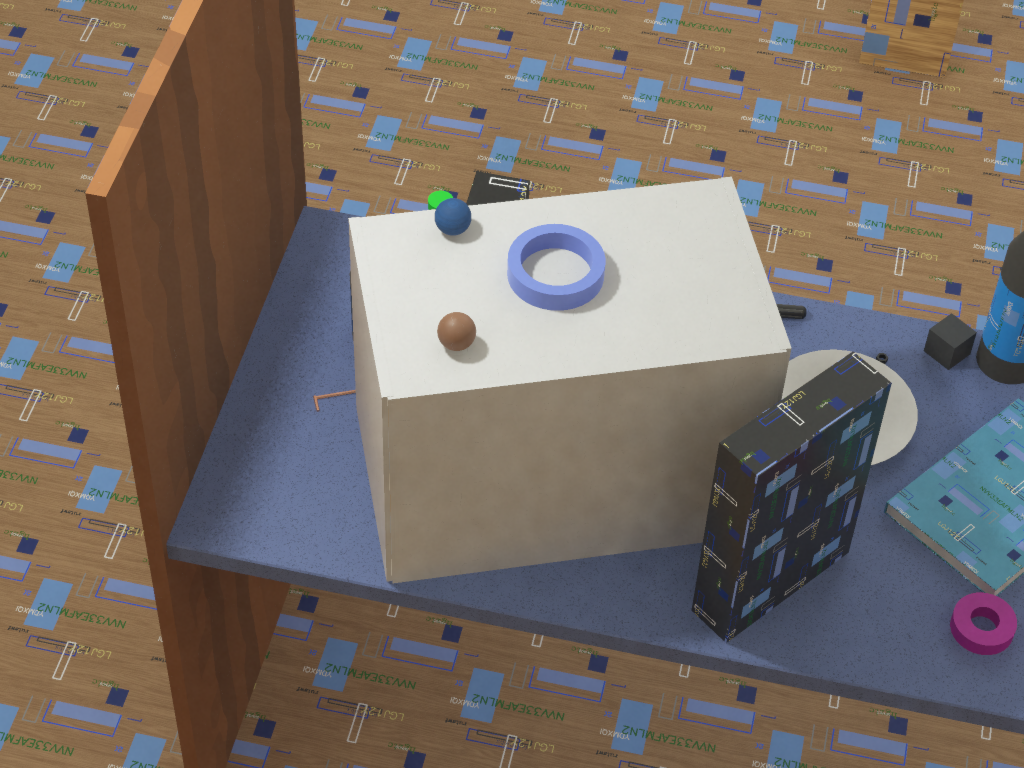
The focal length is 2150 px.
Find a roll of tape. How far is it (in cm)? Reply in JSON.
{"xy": [555, 293], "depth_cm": 221.8}
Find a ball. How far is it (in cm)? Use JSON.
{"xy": [456, 331], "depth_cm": 216.6}
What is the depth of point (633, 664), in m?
3.067
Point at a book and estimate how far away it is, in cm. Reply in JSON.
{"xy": [973, 504], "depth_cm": 246.6}
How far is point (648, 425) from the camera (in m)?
2.260
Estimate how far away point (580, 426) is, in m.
2.241
